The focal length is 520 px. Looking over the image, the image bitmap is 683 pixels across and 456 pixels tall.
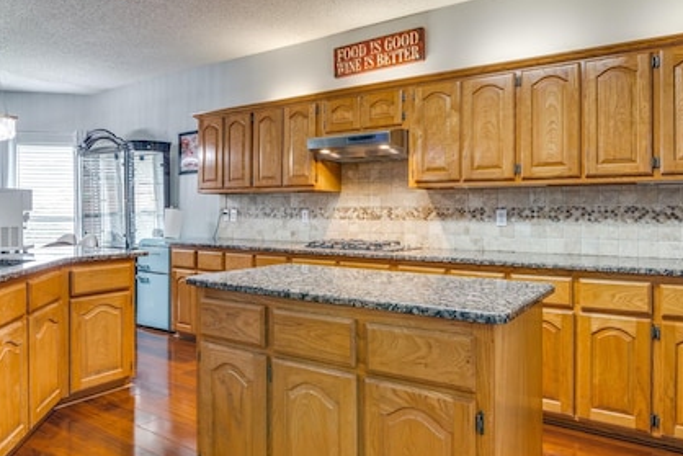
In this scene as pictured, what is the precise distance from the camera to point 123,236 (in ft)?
18.5

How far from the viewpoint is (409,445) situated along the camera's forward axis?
1.64m

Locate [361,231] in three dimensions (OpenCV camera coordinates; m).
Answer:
(0.17, 0.03, 4.49)

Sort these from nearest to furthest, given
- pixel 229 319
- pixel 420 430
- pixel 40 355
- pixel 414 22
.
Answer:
pixel 420 430 < pixel 229 319 < pixel 40 355 < pixel 414 22

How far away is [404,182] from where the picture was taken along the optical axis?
4227 mm

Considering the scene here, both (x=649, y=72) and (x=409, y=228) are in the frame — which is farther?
(x=409, y=228)

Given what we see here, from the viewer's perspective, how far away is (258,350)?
1.98m

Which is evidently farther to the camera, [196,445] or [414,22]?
[414,22]

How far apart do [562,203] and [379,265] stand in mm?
1301

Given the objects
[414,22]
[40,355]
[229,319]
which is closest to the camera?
[229,319]

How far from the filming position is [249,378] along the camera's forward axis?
2004mm

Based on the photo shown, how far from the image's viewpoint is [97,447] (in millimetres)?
2602

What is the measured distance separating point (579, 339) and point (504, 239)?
3.35 ft

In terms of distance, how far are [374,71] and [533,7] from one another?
51.4 inches

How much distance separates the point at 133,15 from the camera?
160 inches

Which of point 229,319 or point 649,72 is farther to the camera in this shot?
point 649,72

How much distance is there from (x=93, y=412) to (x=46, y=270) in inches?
36.1

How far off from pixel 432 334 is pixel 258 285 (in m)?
0.71

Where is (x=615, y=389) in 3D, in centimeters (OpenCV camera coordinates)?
(145, 86, 282)

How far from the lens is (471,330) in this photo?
4.97 feet

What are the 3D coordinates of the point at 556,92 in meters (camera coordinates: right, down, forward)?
(1.33, -0.84, 3.24)

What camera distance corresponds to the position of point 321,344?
1.82m

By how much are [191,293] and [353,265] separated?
1844 millimetres
